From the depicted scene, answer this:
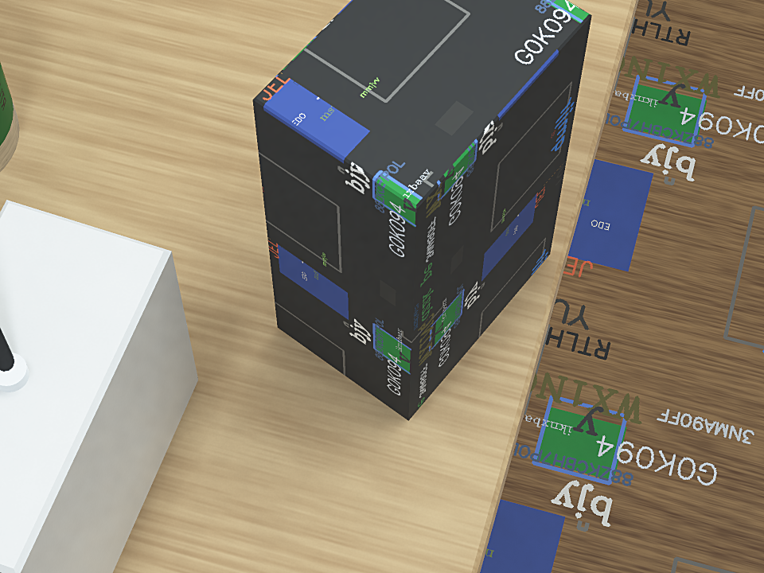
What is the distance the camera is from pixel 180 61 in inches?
30.78

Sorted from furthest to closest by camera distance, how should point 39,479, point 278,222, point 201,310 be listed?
1. point 201,310
2. point 278,222
3. point 39,479

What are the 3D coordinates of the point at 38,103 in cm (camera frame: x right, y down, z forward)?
(-15.2, -8.1, 77.1)

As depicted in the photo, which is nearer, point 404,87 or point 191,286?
point 404,87

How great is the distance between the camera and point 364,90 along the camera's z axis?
1.886ft

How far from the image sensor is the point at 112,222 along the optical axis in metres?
0.742

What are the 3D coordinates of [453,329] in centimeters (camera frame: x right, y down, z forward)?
(2.7, 1.7, 67.4)

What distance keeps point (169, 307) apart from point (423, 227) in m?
0.113

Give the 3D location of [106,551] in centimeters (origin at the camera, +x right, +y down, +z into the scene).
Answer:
(-10.2, 9.8, 64.7)

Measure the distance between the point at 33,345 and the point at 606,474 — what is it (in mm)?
1135

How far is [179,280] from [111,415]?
13.5 cm

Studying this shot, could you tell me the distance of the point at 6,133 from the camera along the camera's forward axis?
0.744 metres

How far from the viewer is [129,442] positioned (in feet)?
2.078

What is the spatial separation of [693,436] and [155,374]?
3.670 ft

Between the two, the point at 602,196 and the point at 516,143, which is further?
the point at 602,196

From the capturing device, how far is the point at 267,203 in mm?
629

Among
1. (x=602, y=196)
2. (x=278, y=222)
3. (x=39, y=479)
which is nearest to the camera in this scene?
(x=39, y=479)

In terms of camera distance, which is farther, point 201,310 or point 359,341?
point 201,310

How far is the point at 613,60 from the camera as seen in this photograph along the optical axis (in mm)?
783

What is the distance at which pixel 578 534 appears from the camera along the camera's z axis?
1.637 metres

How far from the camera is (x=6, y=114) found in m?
0.739

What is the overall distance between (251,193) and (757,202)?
1.154 m

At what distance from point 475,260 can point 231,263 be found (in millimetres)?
131
